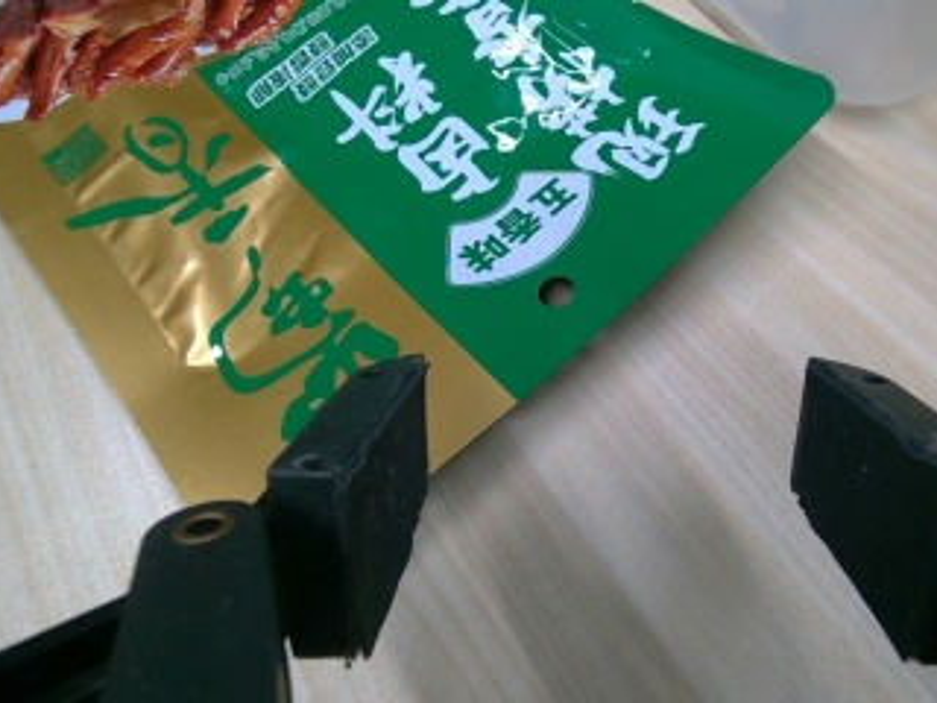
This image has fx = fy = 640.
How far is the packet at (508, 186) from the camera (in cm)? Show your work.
Physical span ~ 18.4 cm
Edge pixels: (85, 337), (819, 76)
Span in the image = sqrt((819 - 85)**2 + (337 - 76)**2) = 779 px
Distance from the camera = focal length * physical span / span in the image = 640 * 18.4 / 779 = 15.1 cm
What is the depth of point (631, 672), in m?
0.115
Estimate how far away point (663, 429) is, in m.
0.134
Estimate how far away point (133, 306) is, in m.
0.140
